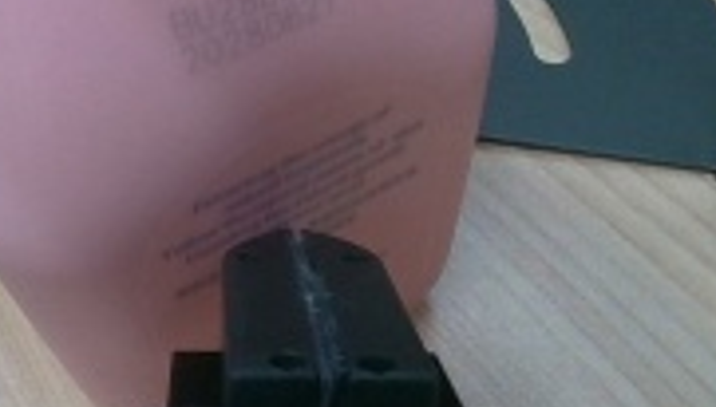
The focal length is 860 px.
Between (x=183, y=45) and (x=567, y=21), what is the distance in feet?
0.435

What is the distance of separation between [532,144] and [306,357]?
0.107 meters

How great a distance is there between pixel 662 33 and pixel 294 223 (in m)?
0.120

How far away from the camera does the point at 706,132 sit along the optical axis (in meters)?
0.180

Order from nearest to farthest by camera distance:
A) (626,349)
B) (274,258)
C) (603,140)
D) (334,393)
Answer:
(334,393) → (274,258) → (626,349) → (603,140)

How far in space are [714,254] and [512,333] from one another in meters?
0.040

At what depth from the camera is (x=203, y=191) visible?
9.0 centimetres

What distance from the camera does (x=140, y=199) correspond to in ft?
0.278

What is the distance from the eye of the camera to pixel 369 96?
97 mm

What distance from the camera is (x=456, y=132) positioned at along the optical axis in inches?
4.47

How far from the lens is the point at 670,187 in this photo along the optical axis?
17.4cm

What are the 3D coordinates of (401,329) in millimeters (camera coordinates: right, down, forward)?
(4, 13, 87)

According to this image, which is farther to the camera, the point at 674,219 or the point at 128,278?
the point at 674,219

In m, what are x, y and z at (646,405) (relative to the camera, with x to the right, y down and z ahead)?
(0.047, 0.034, 0.149)

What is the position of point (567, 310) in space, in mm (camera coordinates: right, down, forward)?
(36, 19, 159)

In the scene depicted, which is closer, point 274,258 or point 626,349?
point 274,258

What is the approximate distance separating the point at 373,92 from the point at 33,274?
43mm

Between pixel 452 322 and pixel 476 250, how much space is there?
0.62 inches

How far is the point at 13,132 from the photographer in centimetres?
9.1

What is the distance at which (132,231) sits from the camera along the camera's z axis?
0.281ft

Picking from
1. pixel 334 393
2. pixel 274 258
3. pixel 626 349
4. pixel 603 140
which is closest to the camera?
pixel 334 393

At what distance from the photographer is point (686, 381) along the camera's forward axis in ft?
0.497

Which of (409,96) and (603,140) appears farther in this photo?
(603,140)
